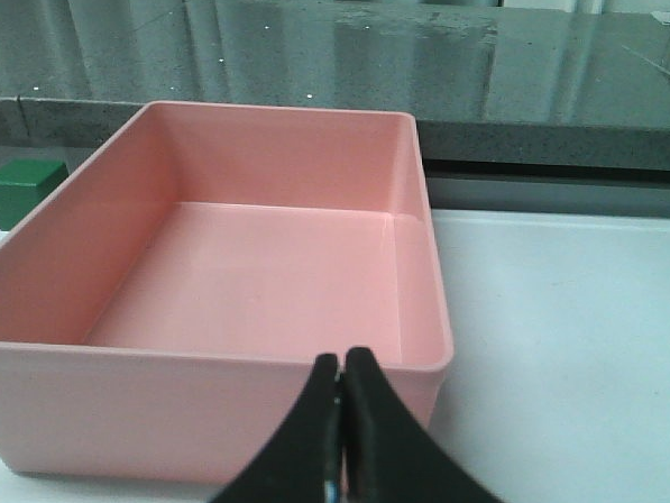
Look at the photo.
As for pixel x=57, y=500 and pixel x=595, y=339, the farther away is pixel x=595, y=339.
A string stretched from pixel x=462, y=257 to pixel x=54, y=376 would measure 32.9 cm.
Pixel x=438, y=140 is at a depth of 50.2 cm.
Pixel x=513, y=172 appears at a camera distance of 52.4 cm.
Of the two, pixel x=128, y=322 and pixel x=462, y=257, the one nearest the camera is pixel x=128, y=322.
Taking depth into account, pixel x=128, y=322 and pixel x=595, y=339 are 33.1 cm apart.
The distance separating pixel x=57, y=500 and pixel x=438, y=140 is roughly 39.2 cm.
